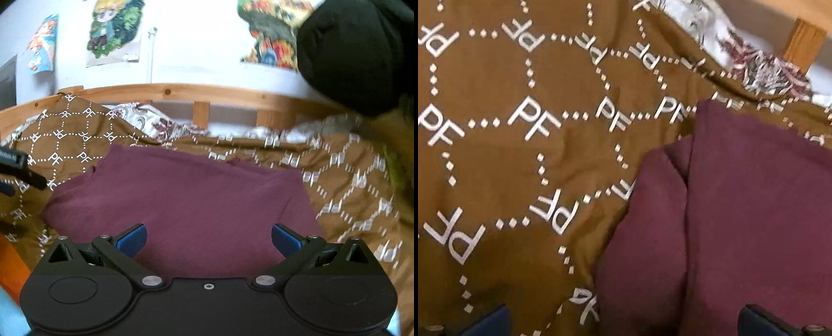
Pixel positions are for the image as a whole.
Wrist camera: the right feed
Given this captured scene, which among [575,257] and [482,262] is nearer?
[482,262]

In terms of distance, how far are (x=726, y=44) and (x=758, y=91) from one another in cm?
7.1

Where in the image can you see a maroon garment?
[804,242]

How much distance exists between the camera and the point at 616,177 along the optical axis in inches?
10.53

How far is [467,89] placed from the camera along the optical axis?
0.22m

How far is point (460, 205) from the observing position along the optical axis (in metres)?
0.18

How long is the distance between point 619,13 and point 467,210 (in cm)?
24.8

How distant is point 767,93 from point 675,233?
10.68 inches

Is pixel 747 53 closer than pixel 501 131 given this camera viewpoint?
No

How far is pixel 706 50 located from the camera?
0.41 m

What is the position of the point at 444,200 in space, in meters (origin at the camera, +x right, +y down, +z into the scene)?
(-0.098, 0.015, 0.177)

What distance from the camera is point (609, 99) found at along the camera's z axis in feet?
0.97

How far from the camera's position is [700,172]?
267mm

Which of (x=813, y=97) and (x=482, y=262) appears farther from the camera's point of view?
(x=813, y=97)

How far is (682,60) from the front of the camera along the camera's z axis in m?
0.38

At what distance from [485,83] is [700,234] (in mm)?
183

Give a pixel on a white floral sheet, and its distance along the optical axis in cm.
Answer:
(737,46), 43.6 cm

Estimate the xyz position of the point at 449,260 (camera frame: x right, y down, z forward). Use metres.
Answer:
(-0.093, 0.046, 0.167)

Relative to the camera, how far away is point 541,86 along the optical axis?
254mm
